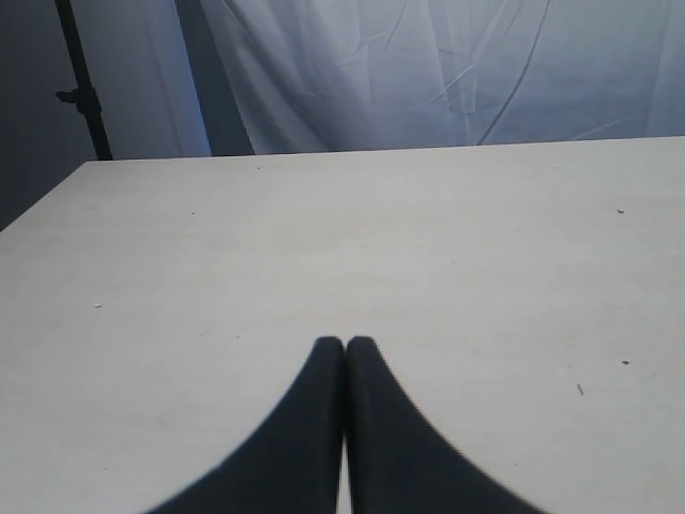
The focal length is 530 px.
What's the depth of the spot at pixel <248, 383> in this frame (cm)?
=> Approximately 36 cm.
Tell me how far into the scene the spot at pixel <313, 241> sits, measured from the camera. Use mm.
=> 514 mm.
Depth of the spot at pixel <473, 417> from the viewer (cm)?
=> Close to 32 cm.
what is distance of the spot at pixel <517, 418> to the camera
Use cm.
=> Approximately 32 cm.
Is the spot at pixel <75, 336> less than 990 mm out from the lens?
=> Yep
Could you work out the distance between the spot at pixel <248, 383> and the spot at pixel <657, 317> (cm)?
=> 30 cm or so.
